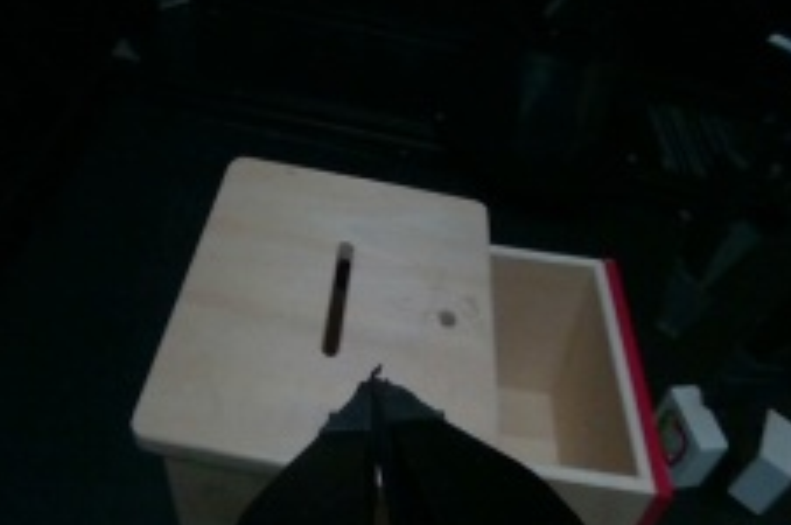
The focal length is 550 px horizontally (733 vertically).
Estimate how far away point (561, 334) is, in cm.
32.8
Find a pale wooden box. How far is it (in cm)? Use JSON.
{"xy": [530, 355], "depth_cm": 34.0}
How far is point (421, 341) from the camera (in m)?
0.251
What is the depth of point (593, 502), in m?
0.226
